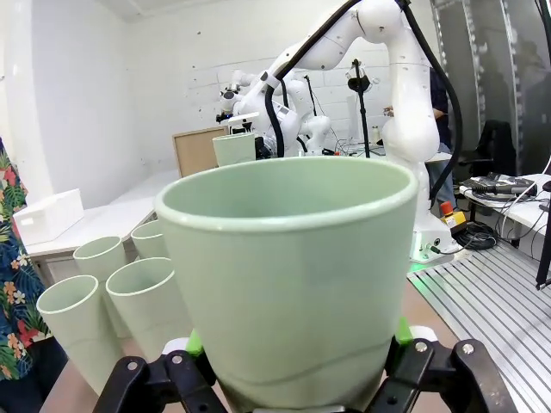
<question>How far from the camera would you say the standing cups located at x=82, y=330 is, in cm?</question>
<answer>Maybe 28.6 cm.</answer>
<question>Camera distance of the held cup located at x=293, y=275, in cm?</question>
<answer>Its depth is about 6.5 cm.</answer>
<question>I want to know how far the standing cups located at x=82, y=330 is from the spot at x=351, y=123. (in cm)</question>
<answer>My estimate is 319.6 cm.</answer>
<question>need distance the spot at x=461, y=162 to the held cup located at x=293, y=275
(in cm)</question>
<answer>Somewhere around 284.7 cm.</answer>
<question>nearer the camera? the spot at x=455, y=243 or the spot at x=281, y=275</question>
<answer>The spot at x=281, y=275 is nearer.</answer>
